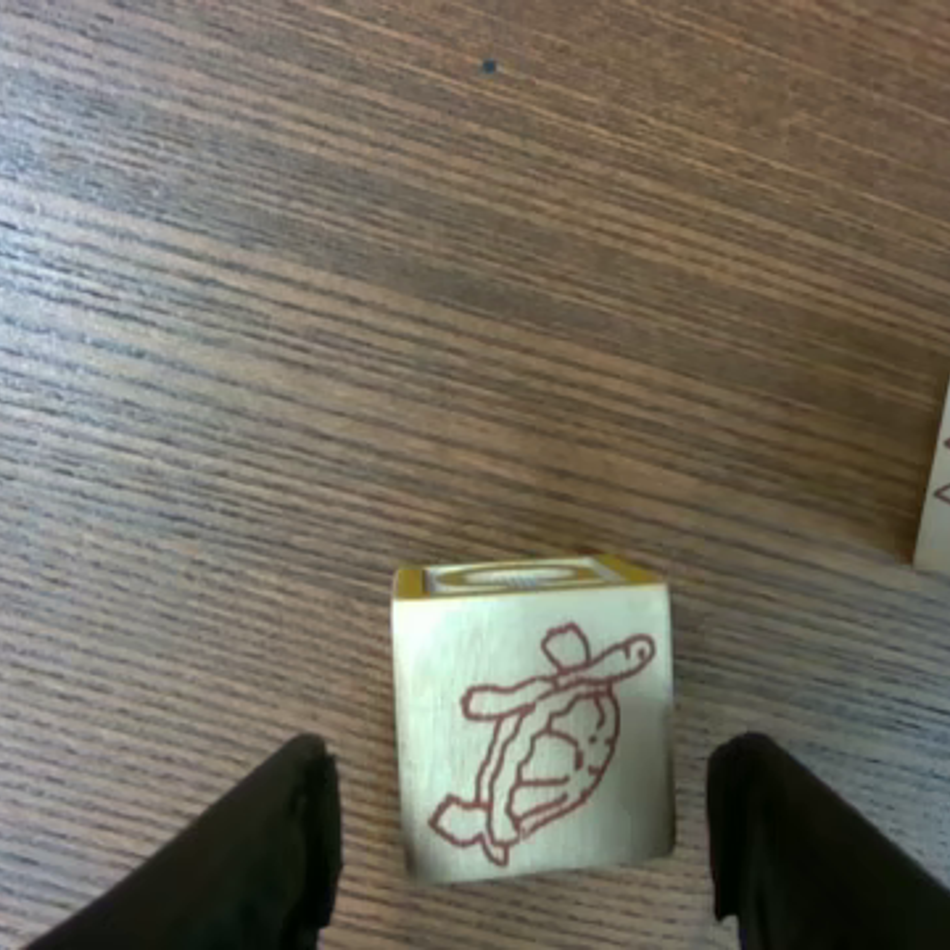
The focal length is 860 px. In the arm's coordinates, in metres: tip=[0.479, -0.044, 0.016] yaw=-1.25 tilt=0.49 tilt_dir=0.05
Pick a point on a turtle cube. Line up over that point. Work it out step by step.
Turtle cube: at (534, 716)
Going straight down, the gripper lands at: (531, 780)
Error right in the picture ≈ 0.000 m
Error up in the picture ≈ 0.009 m
Picture right, in the arm's axes = (cos(yaw), sin(yaw)) = (cos(-1.25), sin(-1.25)) = (0.315, -0.949)
Picture up, in the arm's axes = (-sin(yaw), cos(yaw)) = (0.949, 0.315)
Move = error right × picture right + error up × picture up = 0.000 × (0.315, -0.949) + 0.009 × (0.949, 0.315) = (0.009, 0.003) m
Goal = tip + move = (0.479, -0.044) + (0.009, 0.003) = (0.488, -0.041) m
Length of the move = √(0.009² + 0.003²) = 0.009 m
Already lined up (within 0.02 m)? 0.009 < 0.02, so yes
